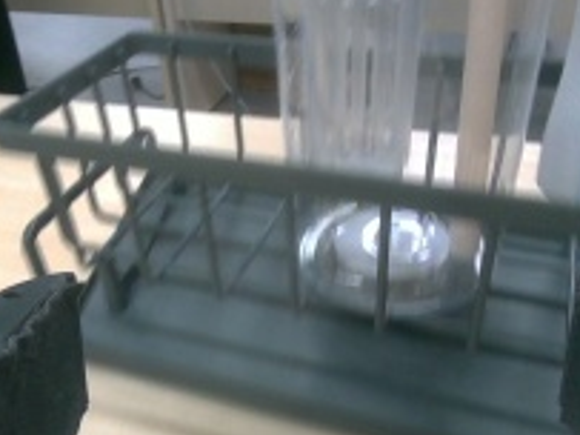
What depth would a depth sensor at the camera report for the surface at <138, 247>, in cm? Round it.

25 centimeters.

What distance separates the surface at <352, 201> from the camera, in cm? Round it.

16 centimeters.

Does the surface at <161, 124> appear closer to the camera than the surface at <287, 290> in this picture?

No.

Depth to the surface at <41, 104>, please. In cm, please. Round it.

21 centimeters.

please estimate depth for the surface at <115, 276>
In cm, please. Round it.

24 centimeters.

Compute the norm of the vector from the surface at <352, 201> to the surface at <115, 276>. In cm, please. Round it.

12 centimeters.

